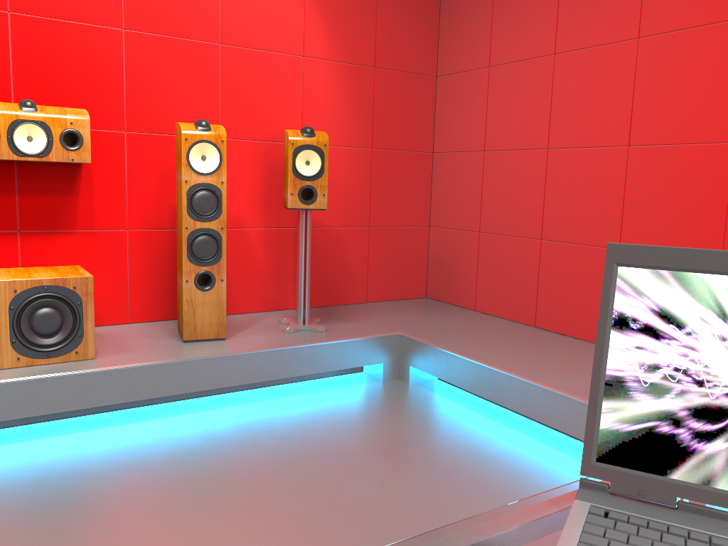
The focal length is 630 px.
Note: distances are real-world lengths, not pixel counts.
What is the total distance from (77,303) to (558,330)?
241cm

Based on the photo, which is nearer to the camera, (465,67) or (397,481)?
(397,481)

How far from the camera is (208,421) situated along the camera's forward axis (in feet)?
8.84

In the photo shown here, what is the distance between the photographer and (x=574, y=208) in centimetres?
332

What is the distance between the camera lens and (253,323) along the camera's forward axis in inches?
137

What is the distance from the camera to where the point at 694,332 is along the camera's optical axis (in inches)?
26.2

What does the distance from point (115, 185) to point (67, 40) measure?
2.34ft

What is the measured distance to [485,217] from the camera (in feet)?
12.8

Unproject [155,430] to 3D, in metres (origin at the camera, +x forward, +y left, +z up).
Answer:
(2.59, 0.86, -0.65)

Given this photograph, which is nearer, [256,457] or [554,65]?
[256,457]

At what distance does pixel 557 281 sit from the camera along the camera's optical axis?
3443 millimetres

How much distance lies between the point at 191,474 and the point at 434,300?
2.44 m

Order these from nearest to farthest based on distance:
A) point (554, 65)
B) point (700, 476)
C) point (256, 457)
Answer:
point (700, 476), point (256, 457), point (554, 65)

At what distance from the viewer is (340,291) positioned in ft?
13.3

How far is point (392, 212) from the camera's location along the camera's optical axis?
4.17m

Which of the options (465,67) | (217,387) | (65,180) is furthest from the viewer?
(465,67)

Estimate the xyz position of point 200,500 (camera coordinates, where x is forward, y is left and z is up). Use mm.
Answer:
(2035, 527, -735)

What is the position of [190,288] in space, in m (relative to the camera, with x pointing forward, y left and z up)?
(2.98, 0.82, -0.07)

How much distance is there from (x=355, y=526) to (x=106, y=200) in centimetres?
215

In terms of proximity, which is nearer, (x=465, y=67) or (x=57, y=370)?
(x=57, y=370)

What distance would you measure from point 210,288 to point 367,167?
1462mm

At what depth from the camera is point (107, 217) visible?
3221mm

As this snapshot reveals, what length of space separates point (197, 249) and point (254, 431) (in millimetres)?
906
